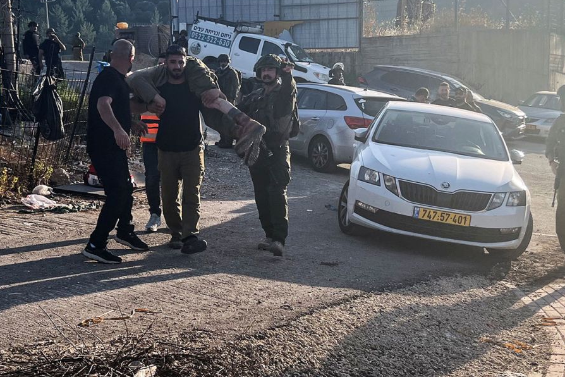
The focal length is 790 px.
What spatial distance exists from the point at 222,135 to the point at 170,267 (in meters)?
1.43

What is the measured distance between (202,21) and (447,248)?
19.9 metres

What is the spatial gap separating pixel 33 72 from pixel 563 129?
840 centimetres

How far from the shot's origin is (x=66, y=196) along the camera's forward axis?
9.85 meters

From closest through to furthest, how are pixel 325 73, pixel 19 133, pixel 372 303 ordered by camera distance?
pixel 372 303
pixel 19 133
pixel 325 73

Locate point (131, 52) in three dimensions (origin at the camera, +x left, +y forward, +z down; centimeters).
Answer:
(128, 668, -116)

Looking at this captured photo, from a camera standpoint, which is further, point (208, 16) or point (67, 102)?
point (208, 16)

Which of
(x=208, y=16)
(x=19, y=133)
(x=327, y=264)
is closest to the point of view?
(x=327, y=264)

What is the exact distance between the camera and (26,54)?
20777mm

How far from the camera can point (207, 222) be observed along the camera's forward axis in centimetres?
910

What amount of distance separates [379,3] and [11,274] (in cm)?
2855

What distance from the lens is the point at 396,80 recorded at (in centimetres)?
2528

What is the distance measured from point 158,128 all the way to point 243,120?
842 mm

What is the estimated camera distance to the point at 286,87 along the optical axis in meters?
7.50

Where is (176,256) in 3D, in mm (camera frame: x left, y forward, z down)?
(965, 7178, 619)

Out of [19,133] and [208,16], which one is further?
[208,16]

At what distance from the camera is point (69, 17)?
5999 cm

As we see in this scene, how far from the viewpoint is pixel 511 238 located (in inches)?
320

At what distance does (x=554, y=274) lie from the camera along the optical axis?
787 centimetres

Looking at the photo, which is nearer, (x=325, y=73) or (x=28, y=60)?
(x=28, y=60)

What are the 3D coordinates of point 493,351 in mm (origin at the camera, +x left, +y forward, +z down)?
(-1420, 5384, 1095)

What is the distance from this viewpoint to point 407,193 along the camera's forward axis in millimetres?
8131

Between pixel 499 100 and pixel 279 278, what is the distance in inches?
1120
